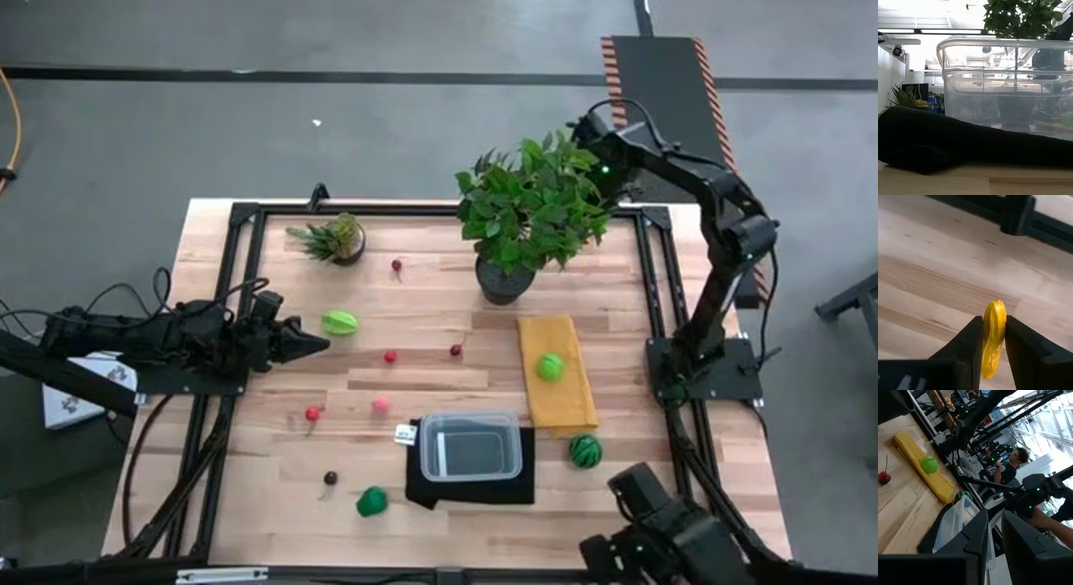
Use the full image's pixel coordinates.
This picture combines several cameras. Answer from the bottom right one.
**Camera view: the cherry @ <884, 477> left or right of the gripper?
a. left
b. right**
a

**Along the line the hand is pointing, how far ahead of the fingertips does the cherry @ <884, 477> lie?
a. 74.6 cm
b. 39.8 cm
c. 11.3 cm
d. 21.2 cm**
d

